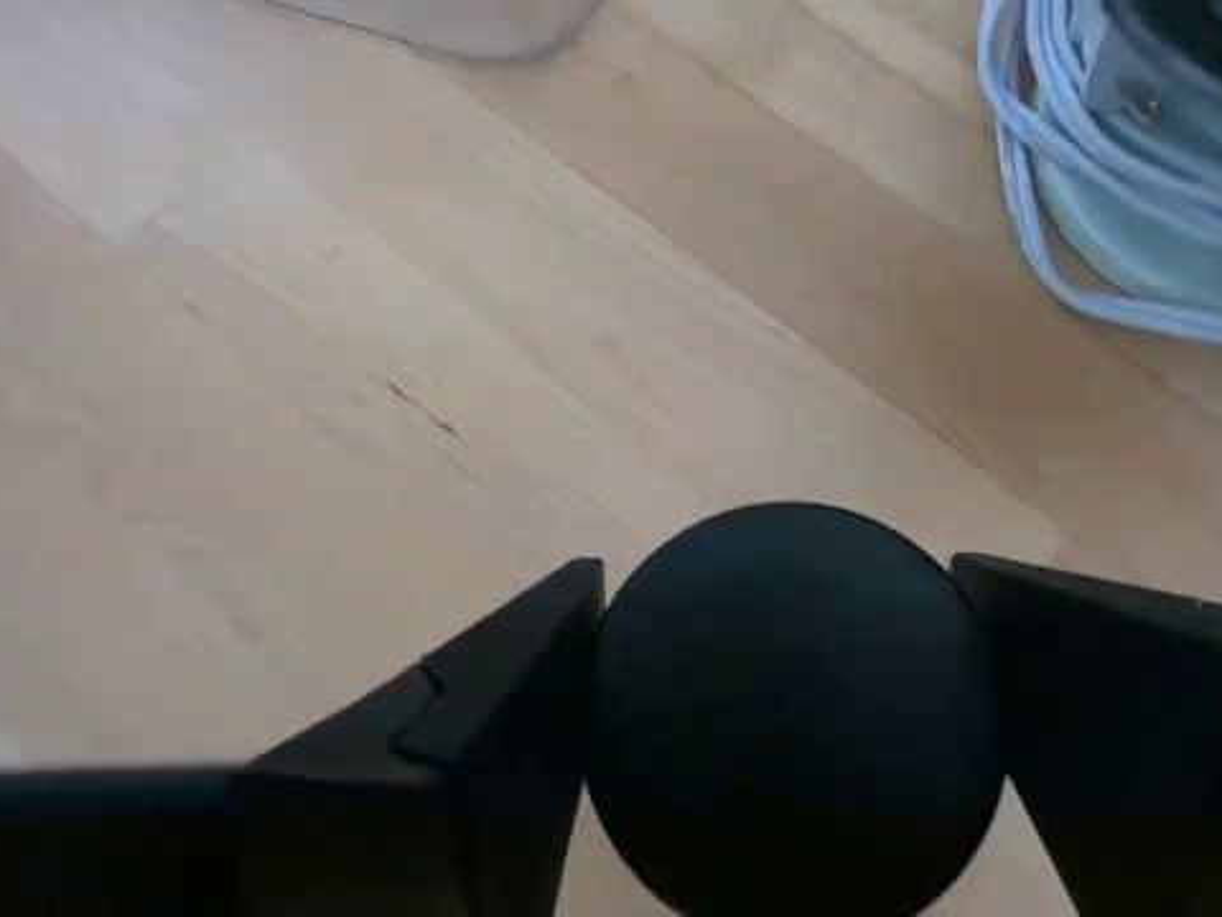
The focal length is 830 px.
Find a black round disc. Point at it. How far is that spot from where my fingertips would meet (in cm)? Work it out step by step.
Where the fingertips would meet: at (792, 599), depth: about 10.9 cm
Black round disc: at (787, 701), depth: about 8.4 cm
Forward = object depth - fingertip depth = 8.4 - 10.9 = -2.5 cm
Right of the fingertips: about -0.3 cm
Down from the fingertips: about 0.6 cm
Distance = sqrt(forward^2 + right^2 + down^2) = sqrt((-2.5)^2 + (-0.3)^2 + 0.6^2) = 2.6 cm
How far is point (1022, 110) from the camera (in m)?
0.211
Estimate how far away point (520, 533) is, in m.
0.197
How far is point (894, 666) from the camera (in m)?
0.085
